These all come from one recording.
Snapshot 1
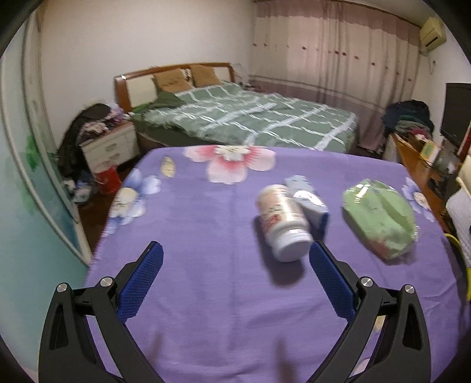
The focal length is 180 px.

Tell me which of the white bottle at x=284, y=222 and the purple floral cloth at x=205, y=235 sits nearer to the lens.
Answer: The white bottle
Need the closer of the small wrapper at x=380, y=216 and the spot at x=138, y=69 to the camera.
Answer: The small wrapper at x=380, y=216
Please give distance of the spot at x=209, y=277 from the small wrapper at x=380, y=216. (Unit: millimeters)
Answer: 236 millimeters
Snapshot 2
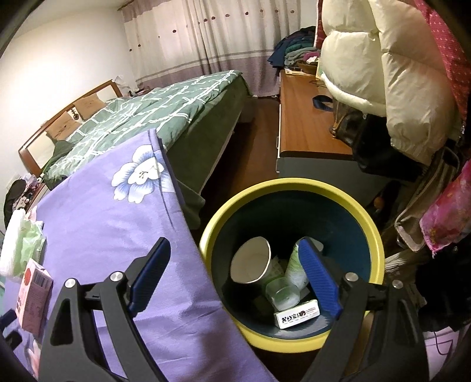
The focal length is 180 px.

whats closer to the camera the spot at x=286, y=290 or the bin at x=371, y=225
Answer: The bin at x=371, y=225
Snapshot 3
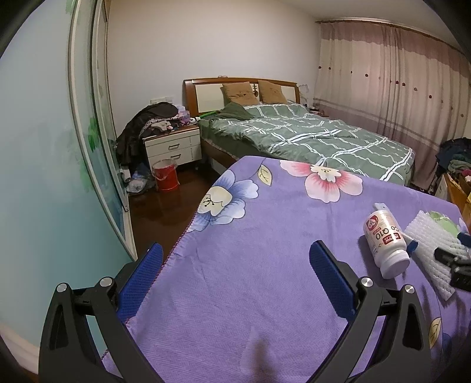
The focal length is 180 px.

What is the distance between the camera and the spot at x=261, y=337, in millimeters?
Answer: 118 millimeters
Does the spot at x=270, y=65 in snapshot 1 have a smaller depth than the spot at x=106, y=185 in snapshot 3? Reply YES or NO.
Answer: NO
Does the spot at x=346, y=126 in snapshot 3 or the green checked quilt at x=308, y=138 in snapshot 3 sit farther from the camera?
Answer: The spot at x=346, y=126 in snapshot 3
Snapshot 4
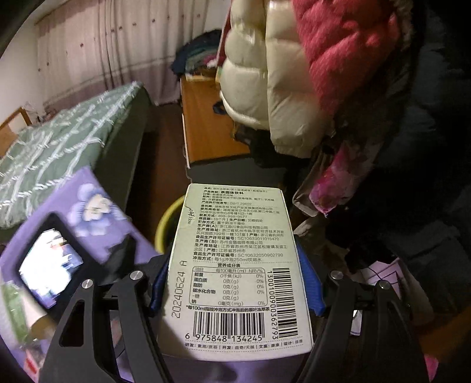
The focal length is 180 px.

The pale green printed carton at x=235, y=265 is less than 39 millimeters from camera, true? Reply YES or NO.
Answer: NO
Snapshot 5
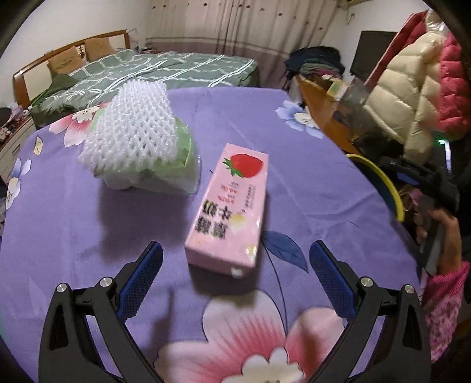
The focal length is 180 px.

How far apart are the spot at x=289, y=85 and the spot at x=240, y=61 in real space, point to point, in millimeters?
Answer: 1008 millimeters
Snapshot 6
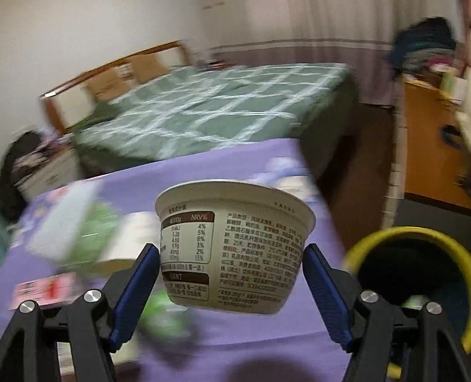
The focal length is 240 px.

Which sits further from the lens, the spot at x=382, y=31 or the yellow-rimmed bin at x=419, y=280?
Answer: The spot at x=382, y=31
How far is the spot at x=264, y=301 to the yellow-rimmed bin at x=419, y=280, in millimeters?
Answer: 392 millimeters
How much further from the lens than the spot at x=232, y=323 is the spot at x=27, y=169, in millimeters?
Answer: 1245 millimeters
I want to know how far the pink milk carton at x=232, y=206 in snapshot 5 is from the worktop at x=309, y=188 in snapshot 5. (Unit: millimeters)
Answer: 136 millimeters
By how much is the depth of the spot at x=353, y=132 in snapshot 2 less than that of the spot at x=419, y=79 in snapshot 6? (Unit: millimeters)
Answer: 853 millimeters
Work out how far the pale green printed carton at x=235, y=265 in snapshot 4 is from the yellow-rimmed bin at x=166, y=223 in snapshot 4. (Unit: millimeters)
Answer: 268 millimeters
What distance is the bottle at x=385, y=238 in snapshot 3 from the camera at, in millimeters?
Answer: 153 millimeters
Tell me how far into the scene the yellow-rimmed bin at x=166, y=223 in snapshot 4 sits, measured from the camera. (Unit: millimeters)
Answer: 323 millimeters
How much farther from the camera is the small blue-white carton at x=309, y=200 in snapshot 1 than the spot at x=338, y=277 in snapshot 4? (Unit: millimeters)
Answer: 168 millimeters
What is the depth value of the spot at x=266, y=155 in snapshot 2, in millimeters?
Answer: 1568 millimeters
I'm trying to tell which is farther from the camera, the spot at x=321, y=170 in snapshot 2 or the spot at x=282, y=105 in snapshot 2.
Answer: The spot at x=282, y=105 in snapshot 2
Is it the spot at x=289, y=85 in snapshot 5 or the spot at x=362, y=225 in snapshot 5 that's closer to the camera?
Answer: The spot at x=362, y=225 in snapshot 5
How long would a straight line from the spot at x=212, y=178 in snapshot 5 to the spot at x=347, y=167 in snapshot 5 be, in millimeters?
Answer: 268 millimeters
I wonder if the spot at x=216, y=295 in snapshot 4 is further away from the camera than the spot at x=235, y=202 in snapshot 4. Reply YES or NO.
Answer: NO
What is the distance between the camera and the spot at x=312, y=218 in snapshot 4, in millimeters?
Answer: 451 millimeters
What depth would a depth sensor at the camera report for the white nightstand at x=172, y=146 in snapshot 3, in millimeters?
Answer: 1731 millimeters
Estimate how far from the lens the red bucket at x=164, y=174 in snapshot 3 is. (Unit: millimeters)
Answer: 1640 millimeters
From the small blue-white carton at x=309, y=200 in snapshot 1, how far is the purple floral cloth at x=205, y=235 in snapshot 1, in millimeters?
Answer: 145 millimeters
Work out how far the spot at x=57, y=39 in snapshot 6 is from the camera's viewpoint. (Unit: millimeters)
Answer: 1599 millimeters
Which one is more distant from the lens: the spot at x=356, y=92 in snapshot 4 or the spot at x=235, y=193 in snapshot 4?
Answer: The spot at x=356, y=92 in snapshot 4
